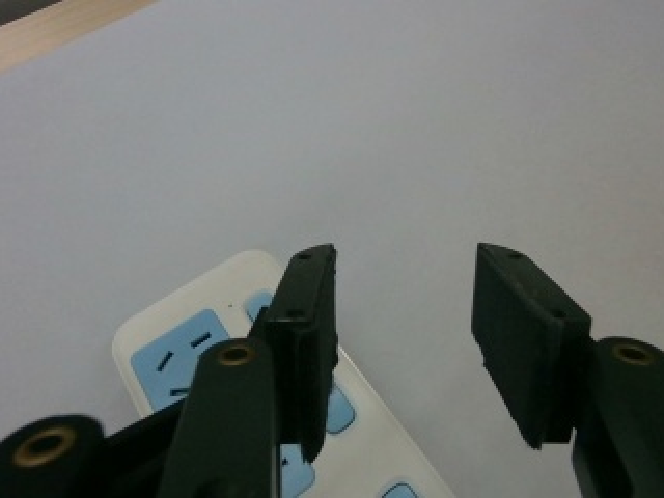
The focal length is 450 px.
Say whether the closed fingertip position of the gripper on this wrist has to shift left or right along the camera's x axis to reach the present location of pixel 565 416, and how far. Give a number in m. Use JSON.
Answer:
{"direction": "right", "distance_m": 0.020}

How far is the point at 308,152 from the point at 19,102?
19.1cm

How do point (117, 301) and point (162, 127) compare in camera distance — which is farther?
point (162, 127)

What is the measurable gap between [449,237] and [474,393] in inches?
3.01

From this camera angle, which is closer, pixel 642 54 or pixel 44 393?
pixel 44 393

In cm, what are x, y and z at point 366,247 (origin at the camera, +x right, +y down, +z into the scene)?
(1.7, -0.1, 22.2)

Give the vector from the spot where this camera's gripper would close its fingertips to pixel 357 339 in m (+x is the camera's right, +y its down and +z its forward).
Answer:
(-0.007, 0.032, 0.086)

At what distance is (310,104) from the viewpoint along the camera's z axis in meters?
0.280

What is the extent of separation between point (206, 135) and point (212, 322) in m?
0.137

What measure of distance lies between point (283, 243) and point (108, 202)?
10.0cm

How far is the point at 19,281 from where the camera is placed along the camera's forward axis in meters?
0.228

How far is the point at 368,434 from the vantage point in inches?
5.90

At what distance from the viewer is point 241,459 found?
5.4 cm

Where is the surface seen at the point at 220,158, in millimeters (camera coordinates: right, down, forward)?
(-62, -51, 261)

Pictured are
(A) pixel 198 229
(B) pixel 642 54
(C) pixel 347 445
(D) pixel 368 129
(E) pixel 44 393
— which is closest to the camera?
(C) pixel 347 445

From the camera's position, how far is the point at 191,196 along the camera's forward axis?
24.8cm

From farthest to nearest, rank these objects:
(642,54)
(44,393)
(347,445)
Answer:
(642,54) > (44,393) > (347,445)

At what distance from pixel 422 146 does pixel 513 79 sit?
86mm

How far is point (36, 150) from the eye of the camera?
27.6cm

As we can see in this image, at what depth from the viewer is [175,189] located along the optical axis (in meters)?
0.251

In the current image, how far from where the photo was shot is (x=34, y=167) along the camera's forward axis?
0.880ft

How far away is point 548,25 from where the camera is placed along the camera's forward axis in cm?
31.3

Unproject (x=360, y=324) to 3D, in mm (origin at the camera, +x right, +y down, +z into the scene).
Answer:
(13, 34, 202)

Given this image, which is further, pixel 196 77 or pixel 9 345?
pixel 196 77

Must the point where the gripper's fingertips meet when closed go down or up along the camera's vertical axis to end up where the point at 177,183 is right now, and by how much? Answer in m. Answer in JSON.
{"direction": "up", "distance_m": 0.043}

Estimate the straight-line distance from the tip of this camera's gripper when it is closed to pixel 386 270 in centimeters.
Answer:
10.2

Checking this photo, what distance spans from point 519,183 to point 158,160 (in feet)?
0.661
